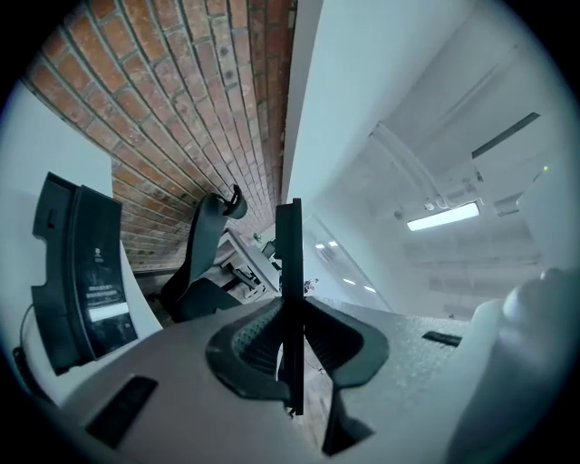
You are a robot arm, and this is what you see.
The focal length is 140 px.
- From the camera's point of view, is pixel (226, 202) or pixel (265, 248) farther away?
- Pixel (265, 248)
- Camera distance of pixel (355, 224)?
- ~2.89 m
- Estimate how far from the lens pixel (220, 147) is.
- ~0.53 m
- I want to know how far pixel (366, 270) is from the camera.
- ~2.81 m
